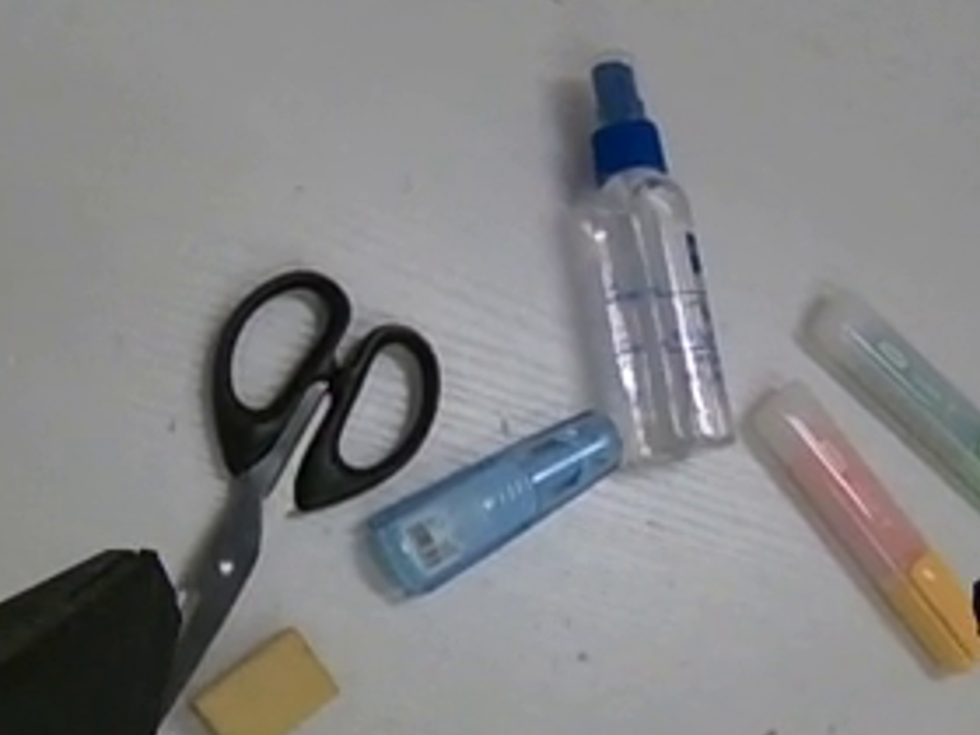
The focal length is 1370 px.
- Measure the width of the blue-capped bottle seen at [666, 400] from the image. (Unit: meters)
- roughly 0.035 meters
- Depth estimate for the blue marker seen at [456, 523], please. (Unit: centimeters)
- roughly 38.8 centimeters
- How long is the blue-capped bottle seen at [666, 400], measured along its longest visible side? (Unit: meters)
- roughly 0.127 meters
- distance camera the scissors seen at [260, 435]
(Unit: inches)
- roughly 14.8 inches
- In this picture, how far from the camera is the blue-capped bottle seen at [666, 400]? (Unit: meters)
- roughly 0.420 meters
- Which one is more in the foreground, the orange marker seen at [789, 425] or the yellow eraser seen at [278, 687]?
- the yellow eraser
